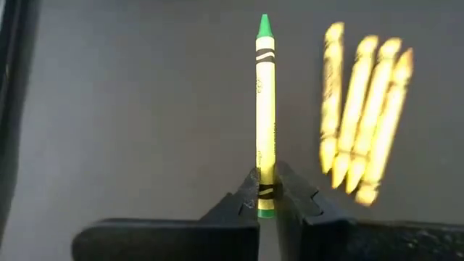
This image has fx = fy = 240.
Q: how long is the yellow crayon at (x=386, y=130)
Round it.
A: ~10 centimeters
